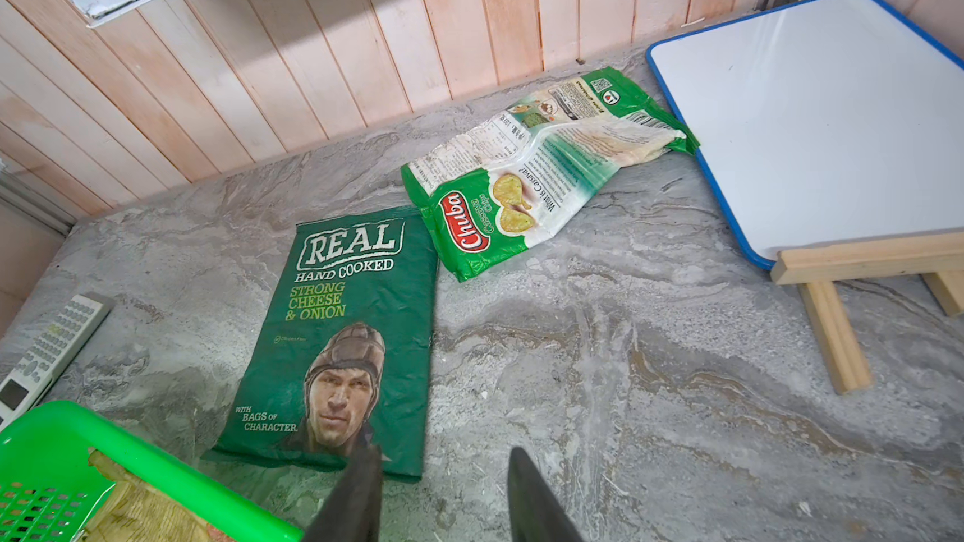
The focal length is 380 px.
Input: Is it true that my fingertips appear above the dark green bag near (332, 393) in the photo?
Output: Nope.
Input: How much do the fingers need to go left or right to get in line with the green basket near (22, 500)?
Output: 14.2 in to the left.
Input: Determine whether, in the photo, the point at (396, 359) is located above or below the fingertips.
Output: Above.
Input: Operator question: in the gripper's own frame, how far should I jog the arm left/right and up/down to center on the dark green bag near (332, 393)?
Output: 4.0 in to the left and 6.5 in down.
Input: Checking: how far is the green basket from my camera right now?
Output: 12.6 in.
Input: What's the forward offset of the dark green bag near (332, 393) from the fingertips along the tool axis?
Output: 7.2 in.
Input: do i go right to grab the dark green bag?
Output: Nope.
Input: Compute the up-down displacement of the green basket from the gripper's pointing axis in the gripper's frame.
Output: 9.2 in down.
